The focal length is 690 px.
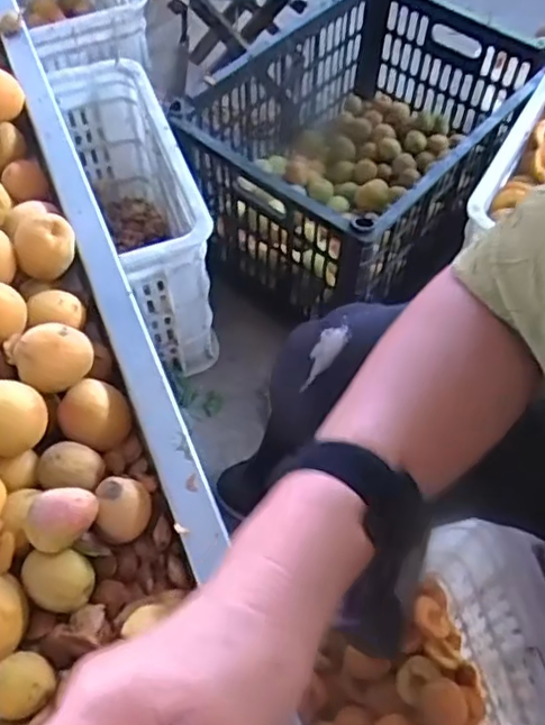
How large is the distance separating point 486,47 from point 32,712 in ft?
3.58

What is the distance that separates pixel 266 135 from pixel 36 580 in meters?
0.93

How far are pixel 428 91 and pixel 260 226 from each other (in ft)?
1.49

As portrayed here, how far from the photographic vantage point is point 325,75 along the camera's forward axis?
1187mm

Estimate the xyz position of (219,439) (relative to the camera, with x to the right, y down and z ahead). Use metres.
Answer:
(-0.072, 0.104, 0.941)

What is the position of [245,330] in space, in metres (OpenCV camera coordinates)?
(-0.041, -0.049, 1.051)

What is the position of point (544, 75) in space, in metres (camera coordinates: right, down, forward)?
(0.381, -0.402, 0.964)

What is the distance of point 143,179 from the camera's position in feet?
3.62

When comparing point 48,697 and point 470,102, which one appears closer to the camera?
point 48,697

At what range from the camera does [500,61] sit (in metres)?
1.10

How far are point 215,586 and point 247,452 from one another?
67.2 cm

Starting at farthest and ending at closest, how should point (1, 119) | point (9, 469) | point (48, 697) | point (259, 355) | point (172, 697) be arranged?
1. point (259, 355)
2. point (1, 119)
3. point (9, 469)
4. point (48, 697)
5. point (172, 697)

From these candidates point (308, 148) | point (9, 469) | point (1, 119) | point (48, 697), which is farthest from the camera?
point (308, 148)

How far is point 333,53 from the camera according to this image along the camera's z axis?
3.782 feet

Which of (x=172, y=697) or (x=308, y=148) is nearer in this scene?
(x=172, y=697)

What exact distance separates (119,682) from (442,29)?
43.86 inches

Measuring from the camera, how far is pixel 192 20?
1.16 metres

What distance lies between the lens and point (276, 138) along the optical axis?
1.18m

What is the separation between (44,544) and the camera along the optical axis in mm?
413

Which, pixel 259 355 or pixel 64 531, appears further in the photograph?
pixel 259 355

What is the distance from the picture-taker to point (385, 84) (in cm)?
127.4

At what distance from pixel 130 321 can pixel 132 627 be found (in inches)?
8.00

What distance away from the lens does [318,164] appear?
45.85 inches
